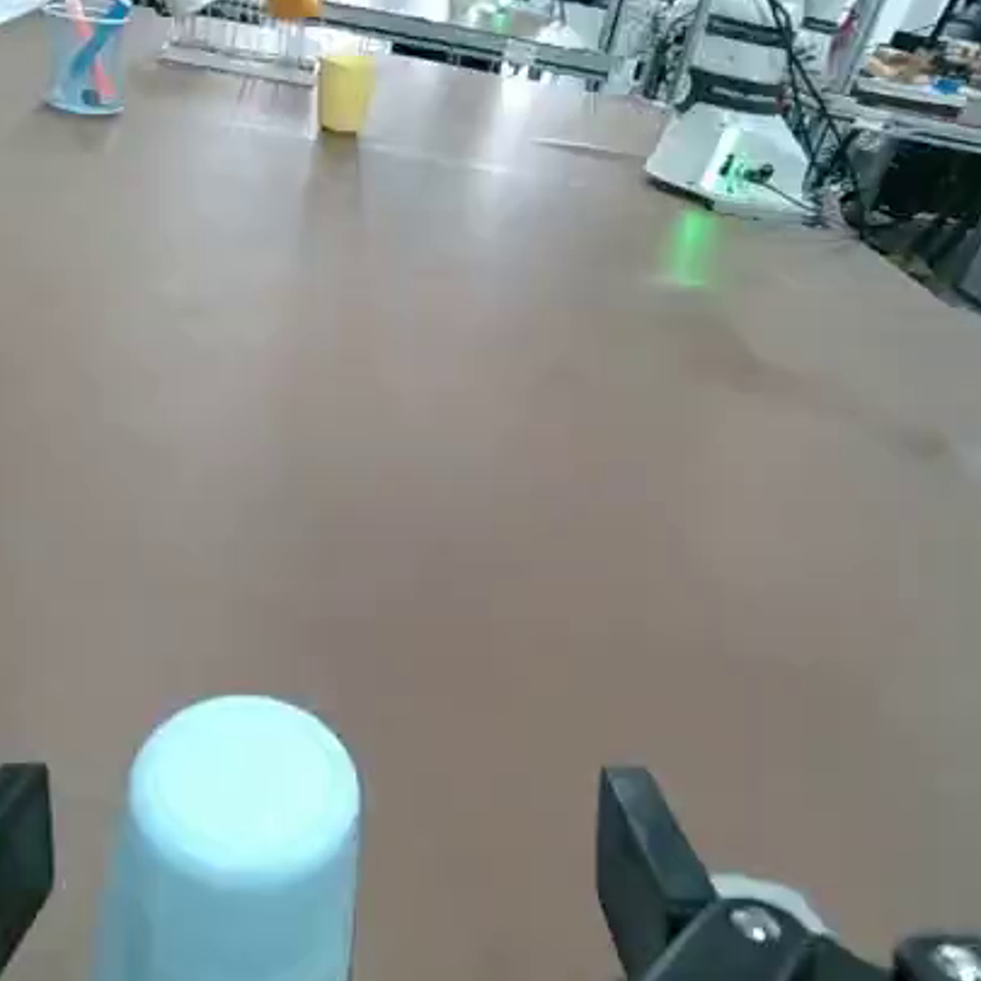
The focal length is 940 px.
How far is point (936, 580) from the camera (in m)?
0.528
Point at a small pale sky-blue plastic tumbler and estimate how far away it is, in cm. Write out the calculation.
Pixel: (226, 904)
Endpoints: (113, 866), (355, 879)
Apparent span = sqrt((355 - 113)**2 + (879 - 866)**2) = 242 px
Actual span ~ 6.1 cm
Distance from the camera = focal length * actual span / apparent span = 940 * 6.1 / 242 = 23.7 cm
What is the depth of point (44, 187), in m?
0.814
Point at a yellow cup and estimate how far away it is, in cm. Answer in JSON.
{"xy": [345, 81], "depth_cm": 115.0}
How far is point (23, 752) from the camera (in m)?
0.329
